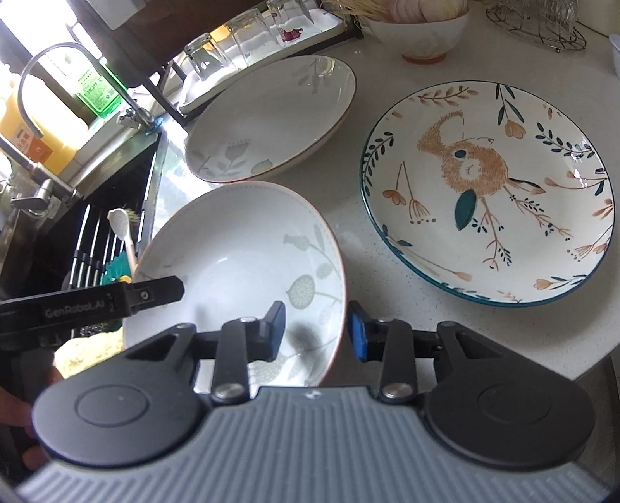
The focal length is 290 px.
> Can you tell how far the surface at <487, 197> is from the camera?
Approximately 16.7 cm.
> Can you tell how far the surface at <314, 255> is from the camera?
Approximately 16.5 cm.
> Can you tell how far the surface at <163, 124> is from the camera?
Approximately 41.4 cm.
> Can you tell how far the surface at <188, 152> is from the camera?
Approximately 26.7 cm.
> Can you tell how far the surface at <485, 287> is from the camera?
Approximately 13.6 cm.
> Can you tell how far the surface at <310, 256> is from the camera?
Approximately 16.6 cm.
